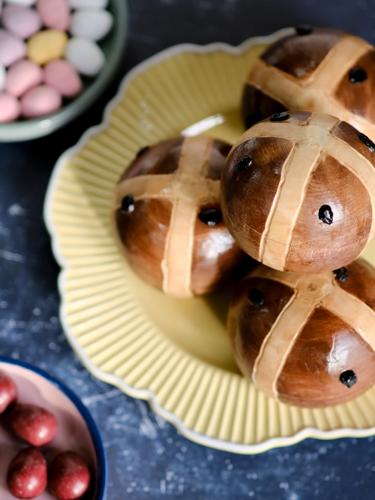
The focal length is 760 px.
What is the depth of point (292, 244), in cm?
30.1
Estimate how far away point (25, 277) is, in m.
0.396
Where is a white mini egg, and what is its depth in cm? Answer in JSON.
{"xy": [91, 23], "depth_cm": 40.7}
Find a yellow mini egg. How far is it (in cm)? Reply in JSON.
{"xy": [46, 46], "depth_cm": 40.3}
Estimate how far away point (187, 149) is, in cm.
34.3
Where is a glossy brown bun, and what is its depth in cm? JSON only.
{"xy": [177, 218], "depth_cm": 33.3}
